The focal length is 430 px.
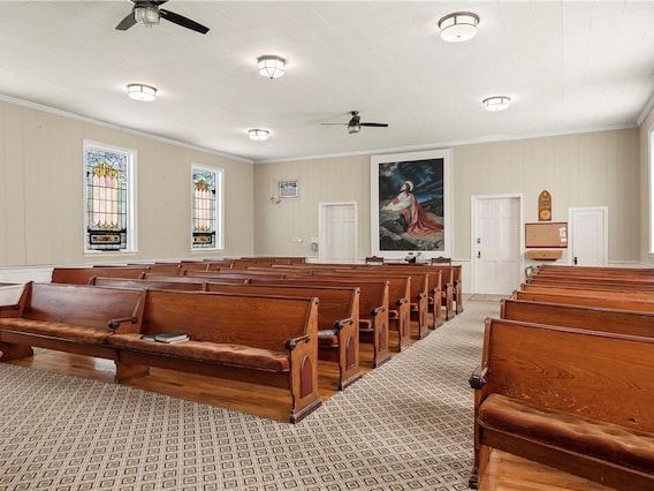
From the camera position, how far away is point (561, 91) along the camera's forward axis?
6557 millimetres

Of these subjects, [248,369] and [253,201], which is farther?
[253,201]

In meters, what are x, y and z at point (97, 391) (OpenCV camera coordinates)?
(-1.89, 1.20, 3.64)

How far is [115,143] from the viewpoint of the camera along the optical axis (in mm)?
8564

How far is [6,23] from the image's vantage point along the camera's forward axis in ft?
15.2

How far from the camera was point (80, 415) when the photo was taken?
3.14 m

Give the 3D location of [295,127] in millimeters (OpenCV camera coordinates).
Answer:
(-631, -2374, 8747)

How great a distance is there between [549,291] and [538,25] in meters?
2.94

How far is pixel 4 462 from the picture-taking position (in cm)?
247

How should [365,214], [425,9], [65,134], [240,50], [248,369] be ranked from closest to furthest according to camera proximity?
[248,369] → [425,9] → [240,50] → [65,134] → [365,214]

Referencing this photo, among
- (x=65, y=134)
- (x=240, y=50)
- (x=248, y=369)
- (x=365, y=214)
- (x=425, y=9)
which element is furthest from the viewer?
(x=365, y=214)

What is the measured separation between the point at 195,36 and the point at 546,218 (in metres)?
7.59

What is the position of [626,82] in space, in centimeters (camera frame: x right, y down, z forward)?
(435, -236, 613)

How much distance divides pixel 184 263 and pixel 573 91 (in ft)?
23.9

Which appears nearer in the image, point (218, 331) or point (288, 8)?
point (218, 331)

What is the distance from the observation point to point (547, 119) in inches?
316

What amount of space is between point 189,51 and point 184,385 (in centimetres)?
384

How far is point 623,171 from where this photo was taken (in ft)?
27.3

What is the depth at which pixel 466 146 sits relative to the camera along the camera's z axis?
980 cm

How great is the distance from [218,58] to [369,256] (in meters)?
6.57

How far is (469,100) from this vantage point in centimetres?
699

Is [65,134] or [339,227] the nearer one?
[65,134]

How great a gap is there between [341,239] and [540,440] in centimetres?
963
